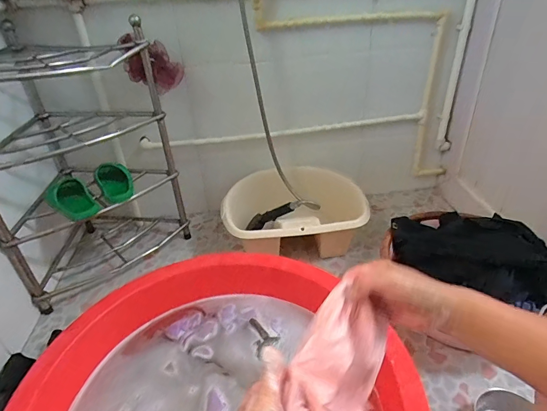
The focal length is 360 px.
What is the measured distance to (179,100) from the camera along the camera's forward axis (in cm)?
112.6

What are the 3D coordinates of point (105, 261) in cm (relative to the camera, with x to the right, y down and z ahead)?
(-53.8, 17.8, 114.4)

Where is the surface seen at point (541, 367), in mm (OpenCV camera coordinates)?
(239, 144, 319)

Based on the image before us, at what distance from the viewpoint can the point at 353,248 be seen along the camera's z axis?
1.195 metres

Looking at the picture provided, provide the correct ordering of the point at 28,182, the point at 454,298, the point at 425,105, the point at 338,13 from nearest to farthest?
the point at 454,298
the point at 28,182
the point at 338,13
the point at 425,105

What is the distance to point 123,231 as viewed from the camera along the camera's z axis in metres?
1.260

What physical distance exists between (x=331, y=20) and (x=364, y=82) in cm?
32.3

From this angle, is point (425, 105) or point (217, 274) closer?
point (217, 274)

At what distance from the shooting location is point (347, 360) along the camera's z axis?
34.8 centimetres

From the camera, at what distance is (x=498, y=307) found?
34.6cm

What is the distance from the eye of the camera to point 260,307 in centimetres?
86.9

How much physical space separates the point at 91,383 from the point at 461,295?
70.6 cm

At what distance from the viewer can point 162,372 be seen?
0.744 metres

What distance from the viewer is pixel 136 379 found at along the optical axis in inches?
28.70

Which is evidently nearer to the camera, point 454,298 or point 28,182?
point 454,298

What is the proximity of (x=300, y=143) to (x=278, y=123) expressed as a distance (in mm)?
160

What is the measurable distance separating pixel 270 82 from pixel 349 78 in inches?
11.63

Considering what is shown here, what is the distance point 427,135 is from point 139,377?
1.175m

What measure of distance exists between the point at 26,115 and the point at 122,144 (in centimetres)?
26.6

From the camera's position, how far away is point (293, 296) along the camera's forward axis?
0.875 m

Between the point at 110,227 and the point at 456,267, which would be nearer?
the point at 456,267

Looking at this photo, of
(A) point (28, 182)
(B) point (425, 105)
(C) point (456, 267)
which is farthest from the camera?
(B) point (425, 105)

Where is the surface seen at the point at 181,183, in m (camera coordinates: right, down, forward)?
(-0.336, -0.082, 1.307)
